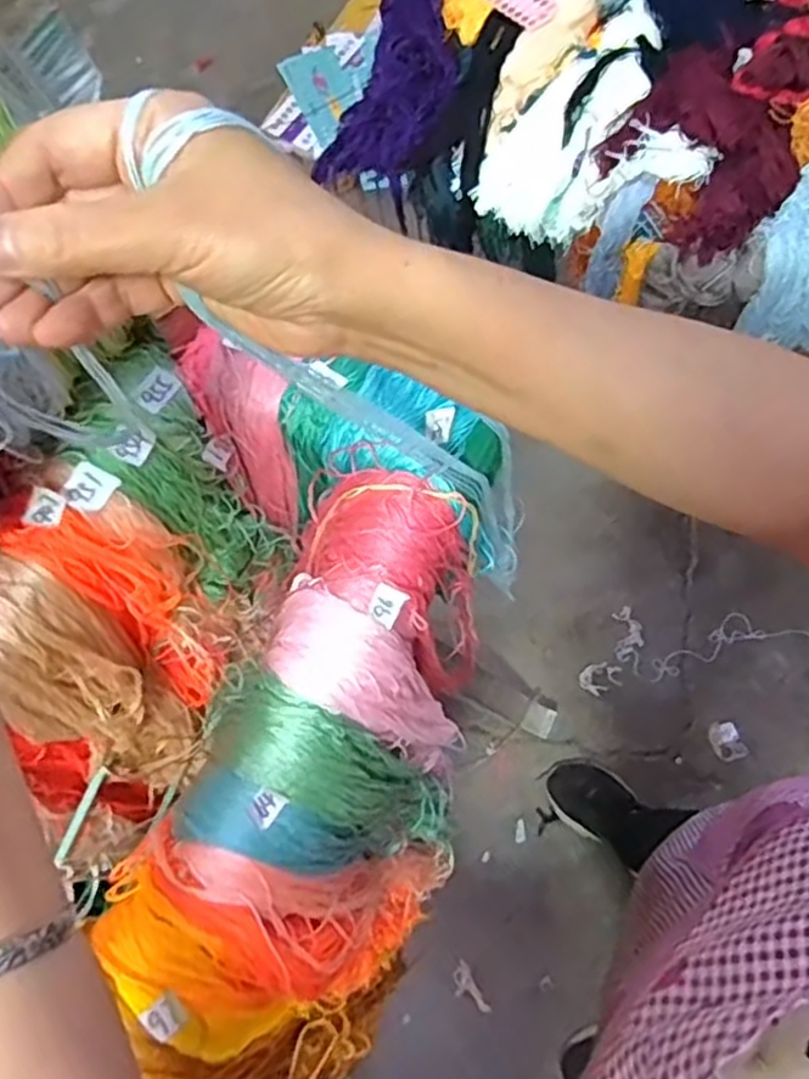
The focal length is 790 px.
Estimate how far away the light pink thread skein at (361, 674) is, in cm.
51.5
